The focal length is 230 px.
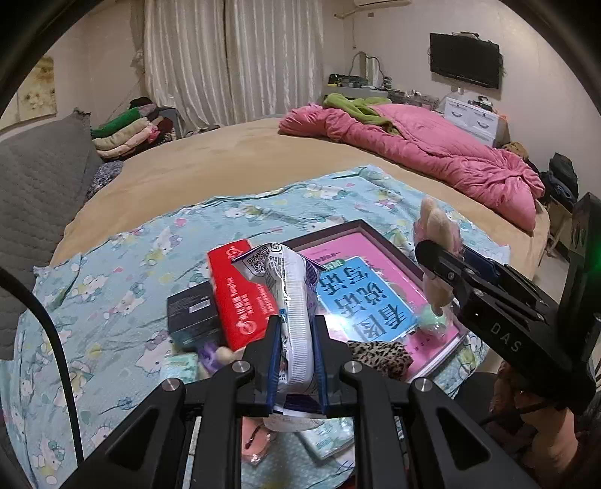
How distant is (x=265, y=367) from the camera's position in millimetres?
80

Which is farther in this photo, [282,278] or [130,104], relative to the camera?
[130,104]

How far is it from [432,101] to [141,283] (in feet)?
8.994

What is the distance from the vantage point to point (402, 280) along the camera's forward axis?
0.371 m

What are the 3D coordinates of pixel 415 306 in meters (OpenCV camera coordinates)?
(0.188, 0.069, 0.332)

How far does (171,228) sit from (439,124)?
1.193 meters

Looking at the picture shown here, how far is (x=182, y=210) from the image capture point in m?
0.570

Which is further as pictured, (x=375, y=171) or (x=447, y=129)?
(x=447, y=129)

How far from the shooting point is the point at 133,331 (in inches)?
12.34

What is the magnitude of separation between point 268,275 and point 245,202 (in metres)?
0.503

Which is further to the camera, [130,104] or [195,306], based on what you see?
[130,104]

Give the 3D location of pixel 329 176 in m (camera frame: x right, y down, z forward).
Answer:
(0.097, -0.273, 0.686)

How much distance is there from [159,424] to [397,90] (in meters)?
3.092

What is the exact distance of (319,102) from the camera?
8.749 feet

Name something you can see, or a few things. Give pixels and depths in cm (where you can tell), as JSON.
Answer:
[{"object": "dark television", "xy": [463, 59]}, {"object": "green blanket", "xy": [352, 103], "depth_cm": 97.0}, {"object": "rumpled pink quilt", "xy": [431, 150], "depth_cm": 67.9}]

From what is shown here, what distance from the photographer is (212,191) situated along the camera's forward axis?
2.135 feet

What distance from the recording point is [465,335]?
0.256 meters

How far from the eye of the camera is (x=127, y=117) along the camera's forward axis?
44.62 inches
